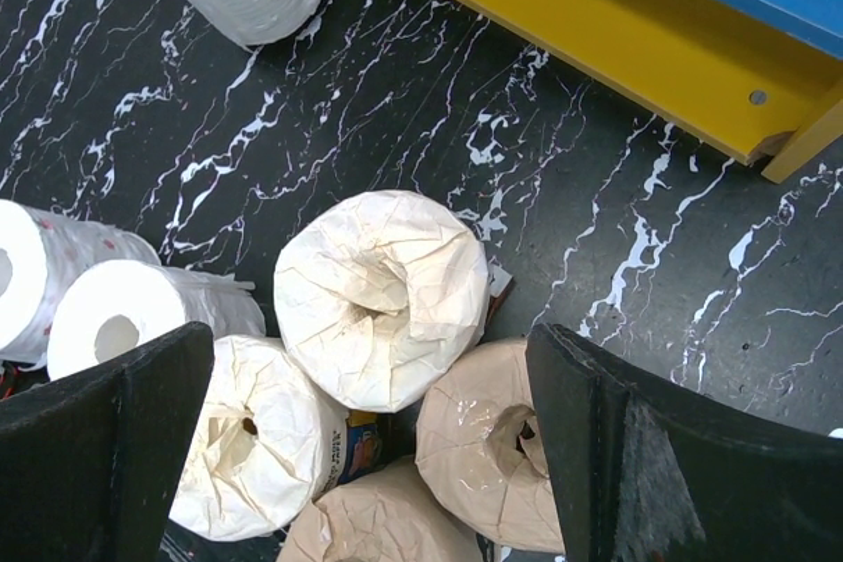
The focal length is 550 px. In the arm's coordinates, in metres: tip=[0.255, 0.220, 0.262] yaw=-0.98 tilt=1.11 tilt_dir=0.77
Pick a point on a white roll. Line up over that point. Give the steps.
White roll: pixel (18, 255)
Going straight down, the gripper lands at: (461, 353)
Offset right in the picture ~ -0.300 m
Offset up in the picture ~ 0.070 m
Picture right, in the arm's axes = (cos(yaw), sin(yaw)) = (cos(-0.98), sin(-0.98)) = (0.557, -0.830)
Picture up, in the arm's axes = (-sin(yaw), cos(yaw)) = (0.830, 0.557)
Move = offset right * picture right + offset up * picture up = -0.300 * (0.557, -0.830) + 0.070 * (0.830, 0.557) = (-0.109, 0.288) m
Target = tip + move = (0.255, 0.220) + (-0.109, 0.288) = (0.146, 0.508) m
Distance to move = sqrt((-0.109)**2 + 0.288**2) = 0.308 m
Lined up already (within 0.02 m)? 0.308 >= 0.02, so no
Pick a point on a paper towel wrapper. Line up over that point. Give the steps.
Paper towel wrapper: pixel (380, 285)
Going straight down, the gripper lands at: (461, 353)
Offset right in the picture ~ -0.045 m
Offset up in the picture ~ 0.037 m
Picture right, in the arm's axes = (cos(yaw), sin(yaw)) = (cos(-0.98), sin(-0.98)) = (0.557, -0.830)
Picture up, in the arm's axes = (-sin(yaw), cos(yaw)) = (0.830, 0.557)
Move = offset right * picture right + offset up * picture up = -0.045 * (0.557, -0.830) + 0.037 * (0.830, 0.557) = (0.006, 0.058) m
Target = tip + move = (0.255, 0.220) + (0.006, 0.058) = (0.261, 0.278) m
Distance to move = sqrt(0.006**2 + 0.058**2) = 0.058 m
Lined up already (within 0.02 m)? 0.058 >= 0.02, so no
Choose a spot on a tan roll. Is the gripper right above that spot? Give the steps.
Tan roll: pixel (377, 537)
Going straight down, the gripper lands at: (461, 353)
Offset right in the picture ~ -0.044 m
Offset up in the picture ~ -0.089 m
Picture right, in the arm's axes = (cos(yaw), sin(yaw)) = (cos(-0.98), sin(-0.98)) = (0.557, -0.830)
Picture up, in the arm's axes = (-sin(yaw), cos(yaw)) = (0.830, 0.557)
Move = offset right * picture right + offset up * picture up = -0.044 * (0.557, -0.830) + (-0.089) * (0.830, 0.557) = (-0.098, -0.013) m
Target = tip + move = (0.255, 0.220) + (-0.098, -0.013) = (0.157, 0.207) m
Distance to move = sqrt((-0.098)**2 + (-0.013)**2) = 0.099 m
Lined up (within 0.02 m)? 0.099 >= 0.02, so no
